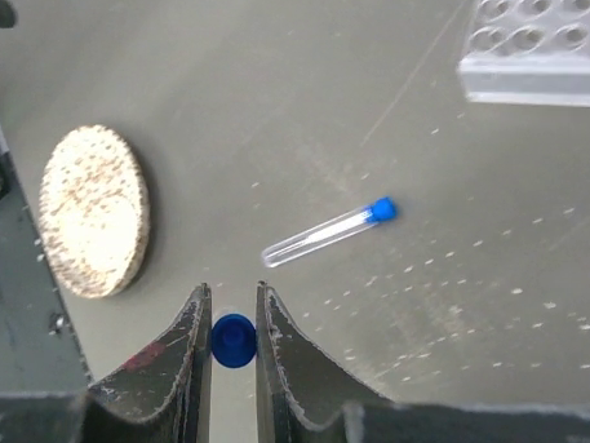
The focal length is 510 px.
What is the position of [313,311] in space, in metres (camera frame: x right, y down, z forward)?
(0.010, 0.055, 0.308)

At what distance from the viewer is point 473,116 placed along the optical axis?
0.298m

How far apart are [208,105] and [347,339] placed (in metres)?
0.209

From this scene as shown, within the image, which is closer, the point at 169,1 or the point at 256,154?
the point at 256,154

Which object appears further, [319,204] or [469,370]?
[319,204]

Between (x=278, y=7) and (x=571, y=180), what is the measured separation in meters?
0.240

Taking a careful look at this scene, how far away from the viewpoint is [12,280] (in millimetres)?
438

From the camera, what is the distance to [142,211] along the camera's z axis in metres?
0.372

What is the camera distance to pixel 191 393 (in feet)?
0.243

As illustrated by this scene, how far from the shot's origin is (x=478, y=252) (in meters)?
0.277

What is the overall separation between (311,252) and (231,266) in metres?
0.059

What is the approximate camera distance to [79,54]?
487 mm

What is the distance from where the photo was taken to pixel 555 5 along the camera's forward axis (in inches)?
10.32

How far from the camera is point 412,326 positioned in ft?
0.924

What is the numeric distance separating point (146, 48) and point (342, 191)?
0.243 metres

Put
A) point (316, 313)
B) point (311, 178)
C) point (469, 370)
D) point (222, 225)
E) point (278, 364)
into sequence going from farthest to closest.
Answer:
point (222, 225) → point (311, 178) → point (316, 313) → point (469, 370) → point (278, 364)

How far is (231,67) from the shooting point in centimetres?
39.0

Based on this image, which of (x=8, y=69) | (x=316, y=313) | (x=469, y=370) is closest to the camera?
(x=469, y=370)

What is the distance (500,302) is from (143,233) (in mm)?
241

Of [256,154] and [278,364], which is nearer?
[278,364]

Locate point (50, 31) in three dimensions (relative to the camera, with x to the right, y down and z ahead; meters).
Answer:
(-0.262, -0.204, 0.522)

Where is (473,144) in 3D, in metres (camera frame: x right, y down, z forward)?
(0.099, -0.043, 0.294)

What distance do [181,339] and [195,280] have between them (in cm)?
25.8
